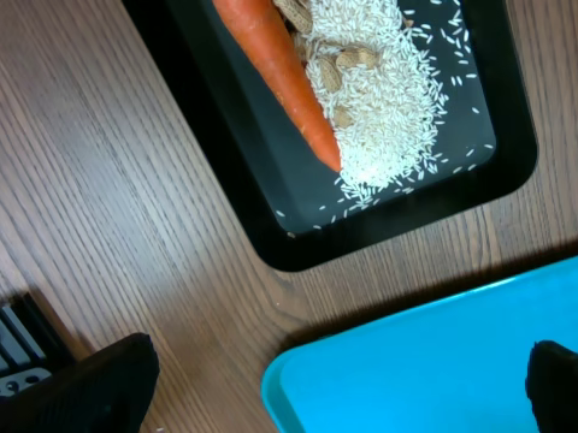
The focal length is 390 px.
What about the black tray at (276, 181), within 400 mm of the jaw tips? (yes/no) Yes
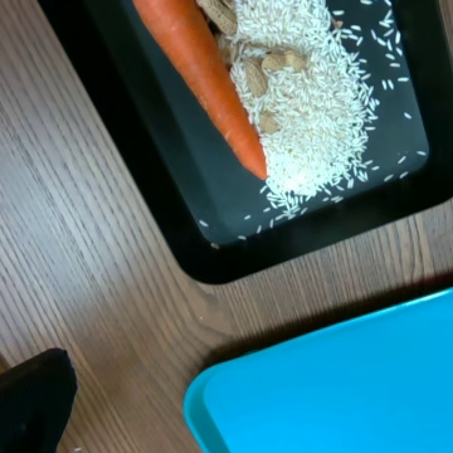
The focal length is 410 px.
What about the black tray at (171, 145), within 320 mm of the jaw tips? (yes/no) Yes
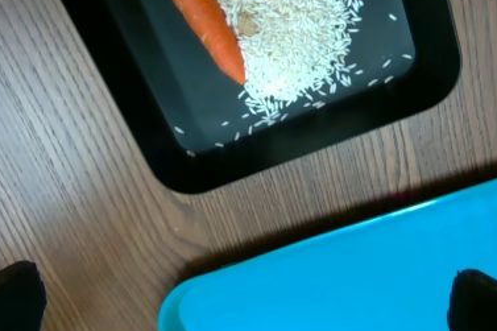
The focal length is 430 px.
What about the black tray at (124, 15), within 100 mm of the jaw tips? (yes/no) No
